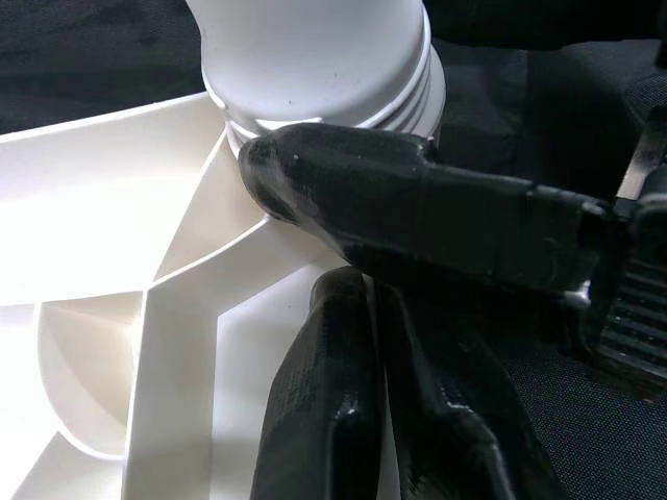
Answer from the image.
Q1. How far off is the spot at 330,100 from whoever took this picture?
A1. 7.8 cm.

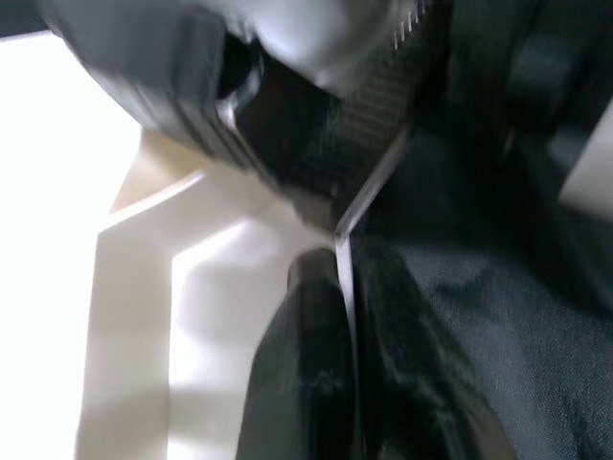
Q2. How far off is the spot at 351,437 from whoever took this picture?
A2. 6.3 cm.

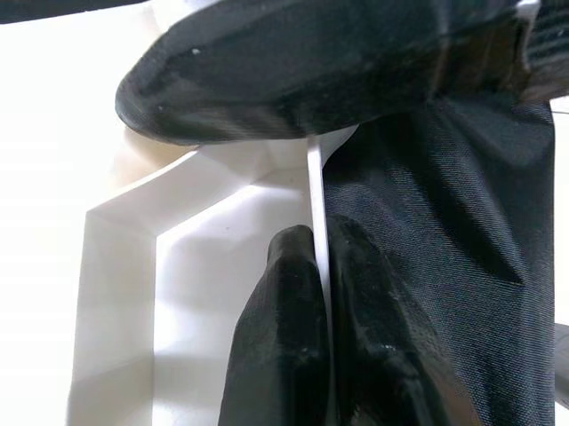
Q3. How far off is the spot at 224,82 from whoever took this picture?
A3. 6.6 cm.

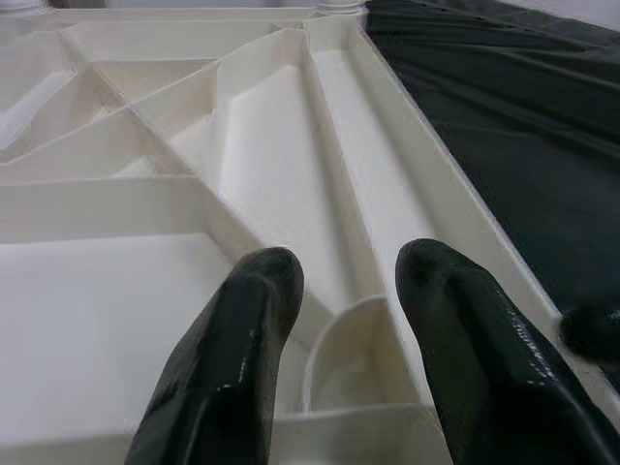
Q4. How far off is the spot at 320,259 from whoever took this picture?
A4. 15.3 cm.

